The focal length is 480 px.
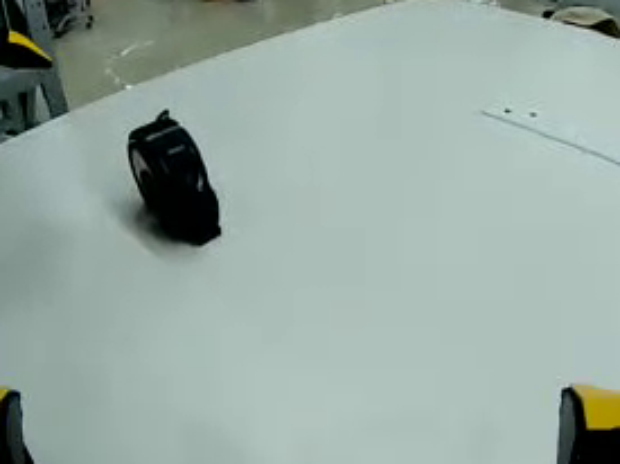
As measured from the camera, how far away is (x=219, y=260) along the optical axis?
368 millimetres

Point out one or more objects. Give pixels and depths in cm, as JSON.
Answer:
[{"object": "tape measure", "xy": [176, 176], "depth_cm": 35.9}]

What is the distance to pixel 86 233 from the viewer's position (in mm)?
398

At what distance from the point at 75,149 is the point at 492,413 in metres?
0.51

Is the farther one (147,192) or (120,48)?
(120,48)

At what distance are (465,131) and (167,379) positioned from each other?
16.12 inches

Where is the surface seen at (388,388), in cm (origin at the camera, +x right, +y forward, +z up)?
(4.7, 27.5, -9.5)

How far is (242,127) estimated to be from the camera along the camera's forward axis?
0.54m

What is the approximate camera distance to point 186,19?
3.87 metres

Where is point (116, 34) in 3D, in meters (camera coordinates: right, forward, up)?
(-1.709, 3.676, 1.697)

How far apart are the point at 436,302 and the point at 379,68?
0.46 meters

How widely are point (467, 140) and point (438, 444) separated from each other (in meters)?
0.35

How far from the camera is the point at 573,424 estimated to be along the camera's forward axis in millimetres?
93

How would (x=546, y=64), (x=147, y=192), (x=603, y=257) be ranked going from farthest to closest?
(x=546, y=64) → (x=147, y=192) → (x=603, y=257)

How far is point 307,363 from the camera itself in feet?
0.96

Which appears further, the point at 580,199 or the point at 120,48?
the point at 120,48

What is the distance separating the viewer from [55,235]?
15.59 inches

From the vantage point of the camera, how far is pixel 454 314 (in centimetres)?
31.6
